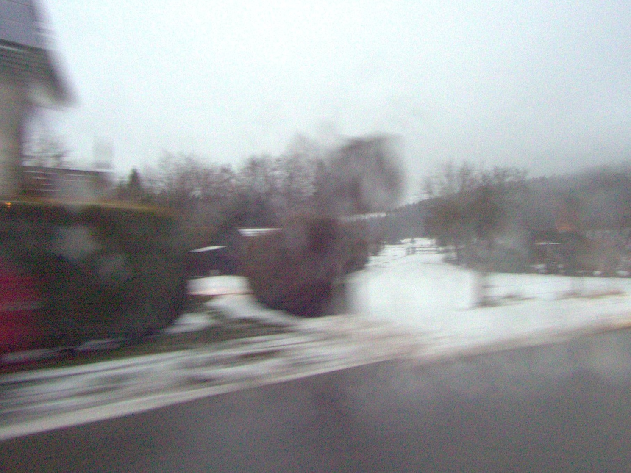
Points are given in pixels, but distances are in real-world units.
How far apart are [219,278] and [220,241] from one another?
10.5 metres

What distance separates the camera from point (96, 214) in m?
5.47

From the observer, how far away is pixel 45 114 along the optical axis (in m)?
4.89

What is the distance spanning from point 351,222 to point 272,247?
4.27 m

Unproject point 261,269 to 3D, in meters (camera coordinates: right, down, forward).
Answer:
(-1.57, 0.91, 12.15)

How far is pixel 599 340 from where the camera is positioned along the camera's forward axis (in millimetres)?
6507

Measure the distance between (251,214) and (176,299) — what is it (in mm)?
25450

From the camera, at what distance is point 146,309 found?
6259 millimetres

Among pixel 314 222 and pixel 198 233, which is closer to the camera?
pixel 314 222

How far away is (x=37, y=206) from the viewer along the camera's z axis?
5.03 m

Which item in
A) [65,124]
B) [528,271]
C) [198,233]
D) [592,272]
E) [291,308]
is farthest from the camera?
[528,271]

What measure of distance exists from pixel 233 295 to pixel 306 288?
23.8ft

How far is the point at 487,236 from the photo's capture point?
124 ft

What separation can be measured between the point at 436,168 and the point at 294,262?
36.1 metres

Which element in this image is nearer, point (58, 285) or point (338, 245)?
point (58, 285)

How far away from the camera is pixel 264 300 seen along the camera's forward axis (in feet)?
41.7

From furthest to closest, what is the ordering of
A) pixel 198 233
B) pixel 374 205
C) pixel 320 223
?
pixel 198 233
pixel 320 223
pixel 374 205

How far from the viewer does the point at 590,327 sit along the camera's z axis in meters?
7.15

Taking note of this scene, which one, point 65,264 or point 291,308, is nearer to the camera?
point 65,264

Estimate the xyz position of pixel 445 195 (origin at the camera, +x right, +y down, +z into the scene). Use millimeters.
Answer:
(12194, -3768, 39679)

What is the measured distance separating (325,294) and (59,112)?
16.8 feet

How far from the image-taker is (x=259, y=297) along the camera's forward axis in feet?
41.9

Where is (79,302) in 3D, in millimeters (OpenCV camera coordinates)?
(-3057, 818, 5332)
